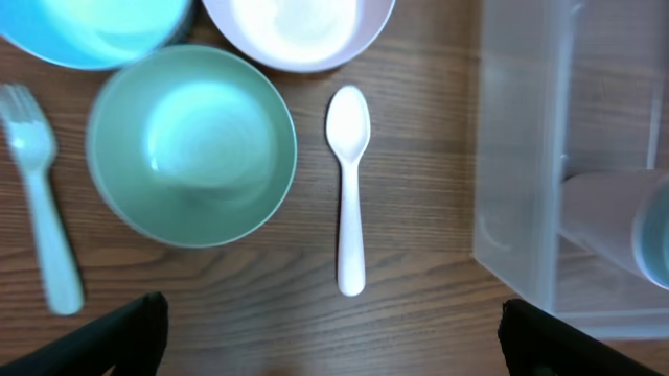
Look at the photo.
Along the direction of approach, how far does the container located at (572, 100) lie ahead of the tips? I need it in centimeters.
about 21.3 cm

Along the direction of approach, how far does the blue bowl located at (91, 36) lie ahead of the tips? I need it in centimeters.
about 18.0 cm

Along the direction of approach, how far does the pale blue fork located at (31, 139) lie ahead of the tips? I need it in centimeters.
about 14.3 cm

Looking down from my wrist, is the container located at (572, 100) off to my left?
no

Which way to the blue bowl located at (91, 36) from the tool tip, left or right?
left

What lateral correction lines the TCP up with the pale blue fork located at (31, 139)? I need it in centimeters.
left 20.1 cm

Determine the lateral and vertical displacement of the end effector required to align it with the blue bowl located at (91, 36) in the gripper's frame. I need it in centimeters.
left 16.6 cm, then up 6.5 cm

